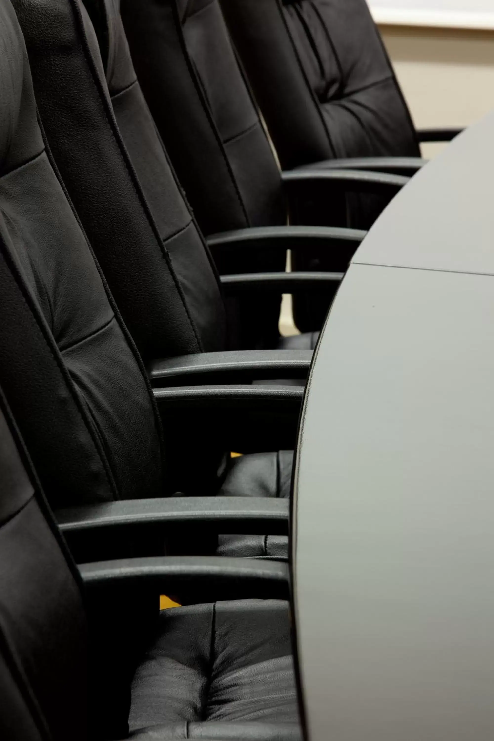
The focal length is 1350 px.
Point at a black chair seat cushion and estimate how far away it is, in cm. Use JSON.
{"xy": [216, 670], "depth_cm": 198.3}
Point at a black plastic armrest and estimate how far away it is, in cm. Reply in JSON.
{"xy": [181, 514], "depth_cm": 181.9}
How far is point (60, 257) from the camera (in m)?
1.955
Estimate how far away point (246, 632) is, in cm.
202.7
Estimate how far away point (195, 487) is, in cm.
239.6
